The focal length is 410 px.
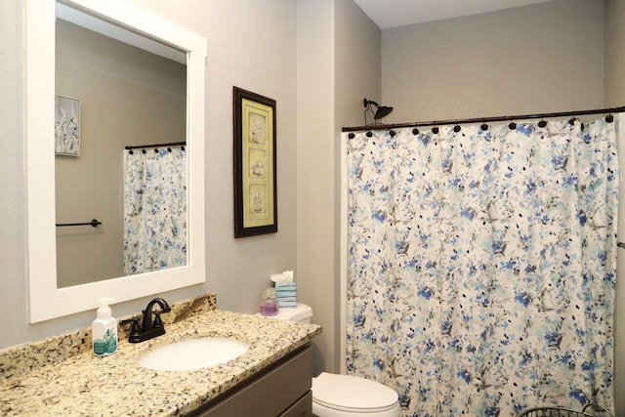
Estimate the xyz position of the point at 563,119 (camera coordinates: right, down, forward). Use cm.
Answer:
(131, -46, 214)

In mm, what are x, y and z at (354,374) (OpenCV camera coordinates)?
(254, 1017, 2510)

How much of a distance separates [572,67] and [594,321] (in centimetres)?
167

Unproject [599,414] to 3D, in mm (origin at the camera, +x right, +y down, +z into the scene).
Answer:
(1408, 1012, 2014)

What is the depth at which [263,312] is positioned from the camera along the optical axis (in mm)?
2104

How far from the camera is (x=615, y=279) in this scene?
1.97 metres

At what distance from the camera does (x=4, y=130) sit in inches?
44.3

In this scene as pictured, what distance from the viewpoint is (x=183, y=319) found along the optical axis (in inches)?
65.2

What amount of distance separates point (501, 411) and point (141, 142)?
2.19 metres

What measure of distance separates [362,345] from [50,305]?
5.73ft

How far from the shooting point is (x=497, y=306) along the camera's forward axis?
7.08 feet

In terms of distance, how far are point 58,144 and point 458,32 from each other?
2.76 metres

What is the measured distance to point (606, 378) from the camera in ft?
6.52

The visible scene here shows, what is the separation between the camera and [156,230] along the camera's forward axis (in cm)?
159

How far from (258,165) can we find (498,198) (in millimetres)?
1267

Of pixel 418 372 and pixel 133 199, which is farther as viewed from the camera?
pixel 418 372

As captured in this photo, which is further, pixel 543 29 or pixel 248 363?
pixel 543 29

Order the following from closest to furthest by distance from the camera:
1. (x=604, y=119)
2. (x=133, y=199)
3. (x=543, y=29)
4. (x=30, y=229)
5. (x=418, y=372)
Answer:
(x=30, y=229) → (x=133, y=199) → (x=604, y=119) → (x=418, y=372) → (x=543, y=29)

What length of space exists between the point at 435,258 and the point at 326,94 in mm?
1129

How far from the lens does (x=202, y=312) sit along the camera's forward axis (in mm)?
1755

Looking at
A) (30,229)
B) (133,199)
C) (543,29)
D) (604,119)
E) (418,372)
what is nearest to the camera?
(30,229)

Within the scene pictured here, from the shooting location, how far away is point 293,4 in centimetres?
245

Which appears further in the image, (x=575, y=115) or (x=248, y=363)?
(x=575, y=115)
